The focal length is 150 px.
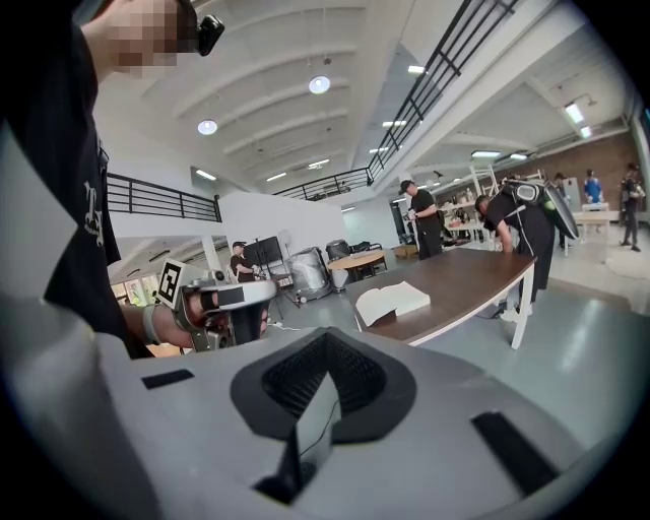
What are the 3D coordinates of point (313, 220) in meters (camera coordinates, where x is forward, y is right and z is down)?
(4.485, -0.417, -1.008)

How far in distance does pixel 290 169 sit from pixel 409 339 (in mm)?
9222

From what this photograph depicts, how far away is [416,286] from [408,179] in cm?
379.2

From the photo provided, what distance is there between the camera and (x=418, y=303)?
63.4cm

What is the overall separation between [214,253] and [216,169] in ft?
12.678

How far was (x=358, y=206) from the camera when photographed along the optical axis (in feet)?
22.185

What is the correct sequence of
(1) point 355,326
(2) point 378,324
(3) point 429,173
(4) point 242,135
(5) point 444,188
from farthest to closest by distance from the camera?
(4) point 242,135 → (3) point 429,173 → (5) point 444,188 → (1) point 355,326 → (2) point 378,324

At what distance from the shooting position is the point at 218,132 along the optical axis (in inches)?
164.66

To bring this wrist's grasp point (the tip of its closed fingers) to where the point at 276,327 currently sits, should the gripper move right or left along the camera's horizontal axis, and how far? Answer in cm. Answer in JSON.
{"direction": "left", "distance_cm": 84.5}

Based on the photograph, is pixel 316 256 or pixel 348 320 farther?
pixel 316 256

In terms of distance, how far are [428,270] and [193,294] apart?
1.276 metres

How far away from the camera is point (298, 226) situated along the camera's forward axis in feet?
14.773

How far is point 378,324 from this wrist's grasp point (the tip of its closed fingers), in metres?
0.633

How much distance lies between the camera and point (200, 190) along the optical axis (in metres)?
5.481

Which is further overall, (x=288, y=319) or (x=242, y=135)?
(x=242, y=135)

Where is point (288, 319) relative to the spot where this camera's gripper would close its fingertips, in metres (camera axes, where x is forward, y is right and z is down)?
(2.446, -0.677, 1.110)

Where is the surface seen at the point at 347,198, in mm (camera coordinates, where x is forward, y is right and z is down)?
(5792, 816, -2216)

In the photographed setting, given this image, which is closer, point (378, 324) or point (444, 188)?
point (378, 324)

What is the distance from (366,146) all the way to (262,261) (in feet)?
26.450

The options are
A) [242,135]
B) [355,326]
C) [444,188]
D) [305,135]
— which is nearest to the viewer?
[355,326]

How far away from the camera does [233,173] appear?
6067 mm

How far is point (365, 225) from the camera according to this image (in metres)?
6.863

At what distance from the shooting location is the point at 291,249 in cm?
455.8

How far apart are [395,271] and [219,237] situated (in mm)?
5686

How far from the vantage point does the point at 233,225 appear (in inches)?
181.98

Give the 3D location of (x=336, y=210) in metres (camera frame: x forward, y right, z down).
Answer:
(4.465, 0.284, -1.315)

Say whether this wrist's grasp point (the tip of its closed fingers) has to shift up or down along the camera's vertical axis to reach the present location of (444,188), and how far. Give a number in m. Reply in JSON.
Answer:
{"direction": "up", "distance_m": 1.316}
